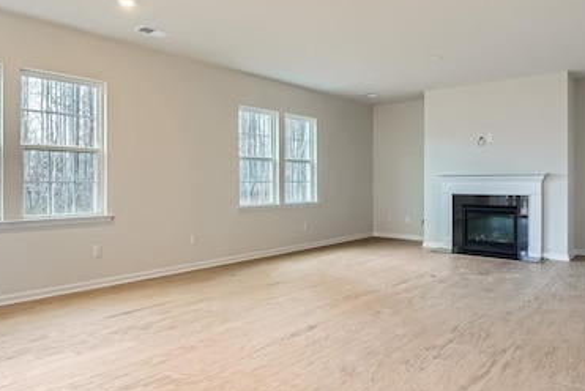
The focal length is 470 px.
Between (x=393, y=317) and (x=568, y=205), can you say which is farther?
(x=568, y=205)

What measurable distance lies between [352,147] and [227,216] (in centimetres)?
329

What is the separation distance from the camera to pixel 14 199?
161 inches

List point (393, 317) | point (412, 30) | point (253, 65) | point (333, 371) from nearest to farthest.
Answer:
1. point (333, 371)
2. point (393, 317)
3. point (412, 30)
4. point (253, 65)

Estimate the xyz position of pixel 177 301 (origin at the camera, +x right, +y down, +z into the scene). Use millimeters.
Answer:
(-1048, 958, 4235)

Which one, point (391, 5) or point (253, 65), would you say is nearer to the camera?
point (391, 5)

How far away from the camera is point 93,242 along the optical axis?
4662 millimetres

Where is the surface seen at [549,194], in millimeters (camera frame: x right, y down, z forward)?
(3448, -20, 6727)

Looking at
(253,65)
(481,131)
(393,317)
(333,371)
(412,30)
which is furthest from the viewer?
(481,131)

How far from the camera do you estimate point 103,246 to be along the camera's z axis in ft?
15.6

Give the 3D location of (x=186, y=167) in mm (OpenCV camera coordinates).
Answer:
(-1281, -333, 5596)

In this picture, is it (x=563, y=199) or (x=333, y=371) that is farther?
(x=563, y=199)

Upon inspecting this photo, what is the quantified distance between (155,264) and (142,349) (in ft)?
7.45

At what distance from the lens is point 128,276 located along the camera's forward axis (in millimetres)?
4991

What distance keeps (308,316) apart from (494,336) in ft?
4.42

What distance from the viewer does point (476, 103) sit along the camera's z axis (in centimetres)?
731

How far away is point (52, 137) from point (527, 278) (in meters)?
5.23

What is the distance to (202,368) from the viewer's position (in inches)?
111

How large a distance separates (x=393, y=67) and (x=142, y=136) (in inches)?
130

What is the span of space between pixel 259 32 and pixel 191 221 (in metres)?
2.37

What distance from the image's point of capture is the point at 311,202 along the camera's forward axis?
7668mm

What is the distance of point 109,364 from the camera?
2.82m

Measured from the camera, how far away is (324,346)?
10.6 feet
